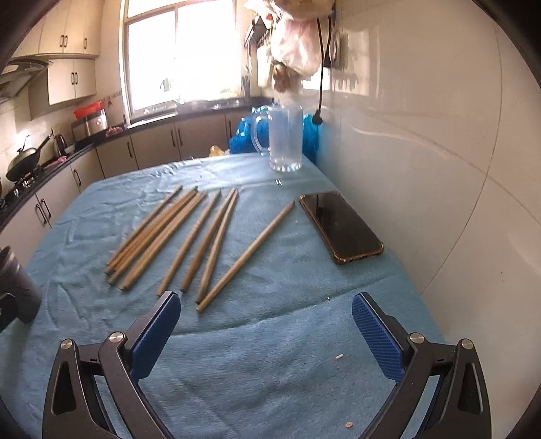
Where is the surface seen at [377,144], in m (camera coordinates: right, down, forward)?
(0.246, -0.197, 0.383)

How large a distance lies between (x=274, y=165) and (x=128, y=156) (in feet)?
4.546

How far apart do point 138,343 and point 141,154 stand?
163.2cm

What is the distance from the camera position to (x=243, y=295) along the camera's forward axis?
214 millimetres

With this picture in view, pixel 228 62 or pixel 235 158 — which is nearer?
pixel 235 158

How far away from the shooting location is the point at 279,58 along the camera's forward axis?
1.713 ft

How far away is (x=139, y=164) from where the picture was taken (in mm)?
1318

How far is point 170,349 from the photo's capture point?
0.525 ft

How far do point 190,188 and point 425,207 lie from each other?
0.457 meters

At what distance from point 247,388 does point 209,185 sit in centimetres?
37.2

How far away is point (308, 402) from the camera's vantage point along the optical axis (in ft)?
0.410

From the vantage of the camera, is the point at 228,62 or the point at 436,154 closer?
the point at 436,154

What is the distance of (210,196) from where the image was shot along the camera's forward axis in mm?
381

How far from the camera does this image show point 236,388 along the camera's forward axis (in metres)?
0.136

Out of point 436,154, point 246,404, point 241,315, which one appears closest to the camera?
point 246,404

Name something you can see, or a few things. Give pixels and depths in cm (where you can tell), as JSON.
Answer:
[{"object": "dark phone", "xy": [340, 226], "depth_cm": 29.0}, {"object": "clear glass mug", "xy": [283, 138]}]

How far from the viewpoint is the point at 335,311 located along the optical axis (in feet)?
0.637

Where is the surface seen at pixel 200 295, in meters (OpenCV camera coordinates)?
(-0.072, 0.067, 0.210)
